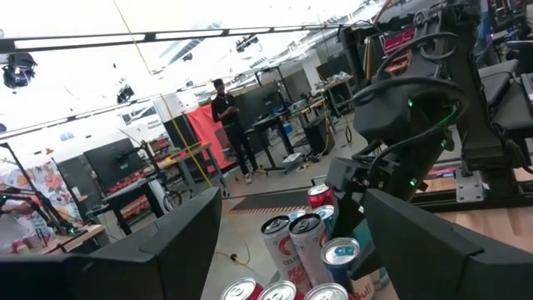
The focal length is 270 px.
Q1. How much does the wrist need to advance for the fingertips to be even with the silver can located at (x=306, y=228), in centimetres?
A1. Something like 25.1 cm.

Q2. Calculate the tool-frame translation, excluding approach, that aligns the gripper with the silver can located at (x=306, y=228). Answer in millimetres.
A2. The sideways and vertical offset from the gripper's axis to the silver can located at (x=306, y=228) is 46 mm right and 194 mm down.

